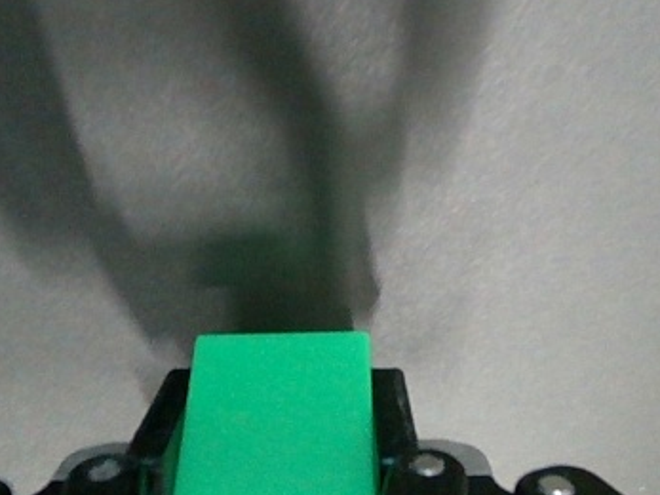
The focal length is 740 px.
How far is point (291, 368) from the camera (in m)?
0.141
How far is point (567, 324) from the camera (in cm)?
17.0
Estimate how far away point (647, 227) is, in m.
0.152
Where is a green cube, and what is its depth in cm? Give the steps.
Location: (278, 455)
Opposite edges: (180, 457), (376, 453)
Size in pixels = sqrt((376 - 180)**2 + (457 - 453)**2) = 196 px
Physical size ~ 3.4 cm
Depth = focal length * physical size / size in pixels = 740 * 3.4 / 196 = 12.8 cm
